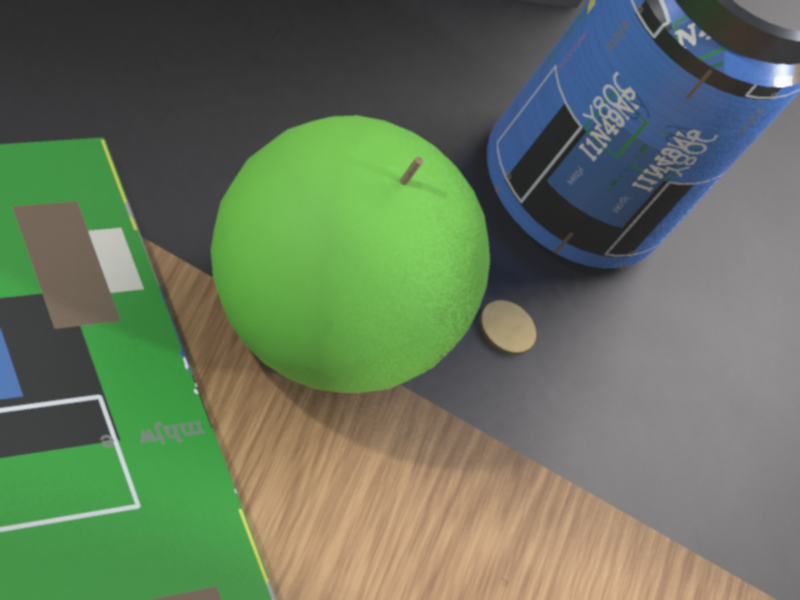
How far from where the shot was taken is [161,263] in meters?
0.627

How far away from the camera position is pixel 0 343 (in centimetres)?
57.6

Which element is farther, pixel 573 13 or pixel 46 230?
pixel 573 13

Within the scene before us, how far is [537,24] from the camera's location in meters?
0.755

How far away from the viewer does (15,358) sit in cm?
57.6

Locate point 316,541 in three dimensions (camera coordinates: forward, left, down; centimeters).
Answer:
(59.7, 2.3, 6.8)

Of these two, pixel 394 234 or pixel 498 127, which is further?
pixel 498 127

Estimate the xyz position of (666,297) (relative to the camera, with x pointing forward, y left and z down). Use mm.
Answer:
(708, -89, -1)

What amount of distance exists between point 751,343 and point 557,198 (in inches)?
3.60

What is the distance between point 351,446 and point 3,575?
0.121 m

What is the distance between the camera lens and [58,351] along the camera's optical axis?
0.583 meters

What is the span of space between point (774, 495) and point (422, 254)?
170 mm

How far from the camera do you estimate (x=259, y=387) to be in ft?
2.025

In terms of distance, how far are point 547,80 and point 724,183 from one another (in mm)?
111

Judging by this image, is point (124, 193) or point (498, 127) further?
point (498, 127)

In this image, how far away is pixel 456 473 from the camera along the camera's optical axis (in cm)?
63.0

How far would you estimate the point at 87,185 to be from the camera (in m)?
0.618

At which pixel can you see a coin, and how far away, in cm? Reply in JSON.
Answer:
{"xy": [507, 327], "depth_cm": 66.8}
